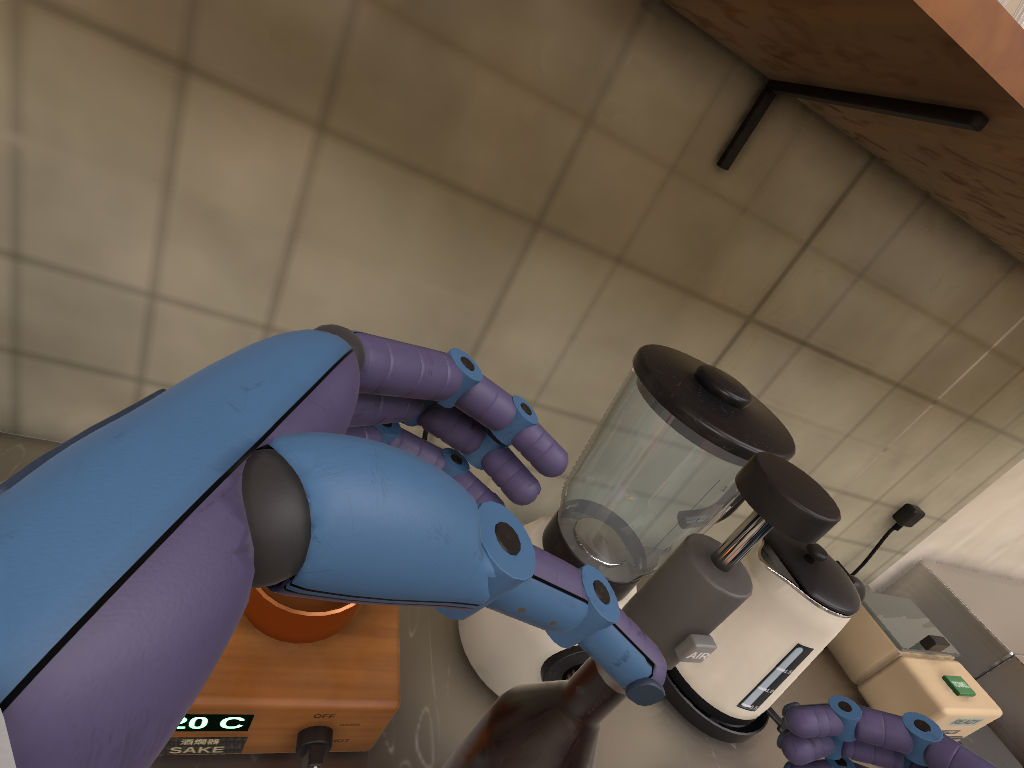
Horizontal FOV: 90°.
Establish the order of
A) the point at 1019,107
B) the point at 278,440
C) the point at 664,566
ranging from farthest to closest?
the point at 1019,107
the point at 664,566
the point at 278,440

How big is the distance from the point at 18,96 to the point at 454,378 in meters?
0.444

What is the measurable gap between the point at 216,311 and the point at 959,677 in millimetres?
1082

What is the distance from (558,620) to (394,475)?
0.068m

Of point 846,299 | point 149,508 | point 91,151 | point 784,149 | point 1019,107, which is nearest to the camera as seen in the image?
point 149,508

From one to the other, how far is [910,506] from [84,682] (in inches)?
45.78

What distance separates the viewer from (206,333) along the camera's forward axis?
50.0 centimetres

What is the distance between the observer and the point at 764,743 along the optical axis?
2.062 ft

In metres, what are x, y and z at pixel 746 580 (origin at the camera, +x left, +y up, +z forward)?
(-0.109, -0.091, 0.238)

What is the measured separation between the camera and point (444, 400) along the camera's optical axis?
182 mm

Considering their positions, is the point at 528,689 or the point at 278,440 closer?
the point at 278,440

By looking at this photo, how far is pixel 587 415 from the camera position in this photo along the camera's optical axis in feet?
2.155

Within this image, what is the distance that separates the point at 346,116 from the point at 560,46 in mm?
184

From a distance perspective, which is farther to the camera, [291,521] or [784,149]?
[784,149]

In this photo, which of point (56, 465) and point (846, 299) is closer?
point (56, 465)

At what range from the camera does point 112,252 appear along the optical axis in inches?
17.44

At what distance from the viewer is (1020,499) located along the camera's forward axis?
3.292 ft

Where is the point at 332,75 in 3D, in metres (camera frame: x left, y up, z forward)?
(0.140, 0.241, 0.402)

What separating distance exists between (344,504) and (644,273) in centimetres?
52.0

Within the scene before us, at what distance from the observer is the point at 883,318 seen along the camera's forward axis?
0.660 m

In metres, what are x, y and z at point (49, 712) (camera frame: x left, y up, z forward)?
(0.045, -0.032, 0.050)

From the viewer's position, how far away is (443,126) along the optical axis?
1.433 ft

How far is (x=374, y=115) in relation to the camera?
0.422 meters
